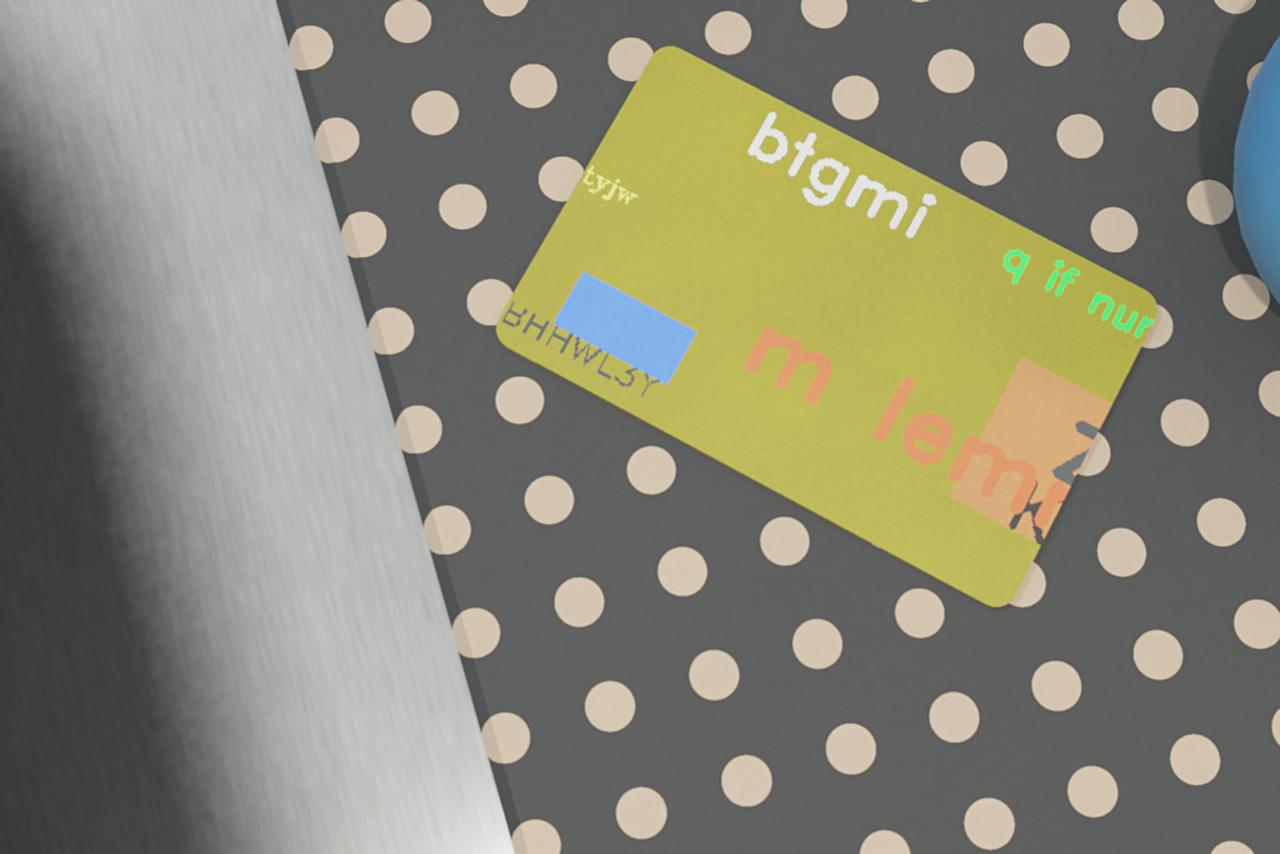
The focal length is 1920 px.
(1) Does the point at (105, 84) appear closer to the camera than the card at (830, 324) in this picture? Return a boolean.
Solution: False
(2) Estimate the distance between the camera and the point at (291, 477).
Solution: 1067 millimetres
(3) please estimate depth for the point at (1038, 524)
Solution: 282 millimetres
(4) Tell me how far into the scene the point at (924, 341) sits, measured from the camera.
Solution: 287 millimetres
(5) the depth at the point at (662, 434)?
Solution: 284 millimetres
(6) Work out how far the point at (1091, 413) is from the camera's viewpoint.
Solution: 285 millimetres
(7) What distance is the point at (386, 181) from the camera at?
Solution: 291 millimetres
